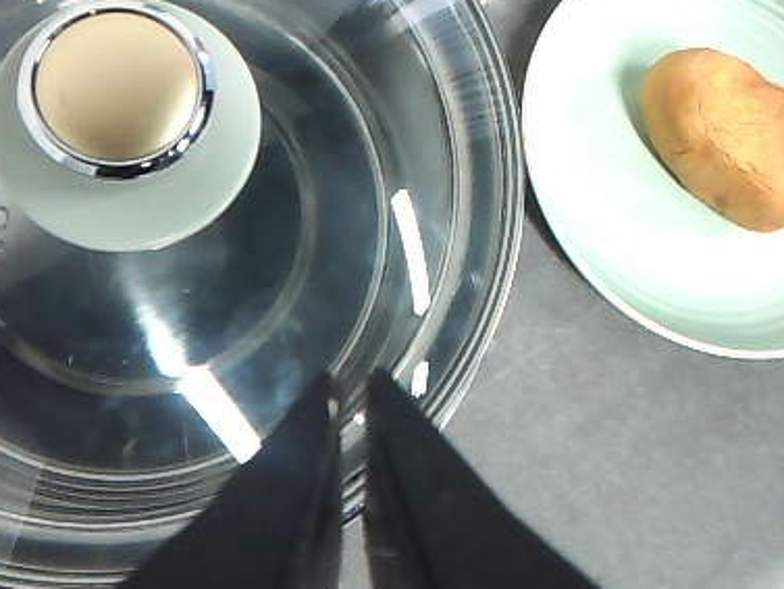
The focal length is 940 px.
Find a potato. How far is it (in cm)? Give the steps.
Location: (735, 134)
Edges: (693, 195), (768, 82)
Apparent span = √((768 - 693)² + (195 - 82)²) = 136 px
Actual span ≈ 6.1 cm
Distance = focal length · actual span / apparent span = 940 · 6.1 / 136 = 42.2 cm
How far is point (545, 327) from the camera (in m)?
0.435
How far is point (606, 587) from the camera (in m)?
0.408
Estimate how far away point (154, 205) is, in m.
0.246
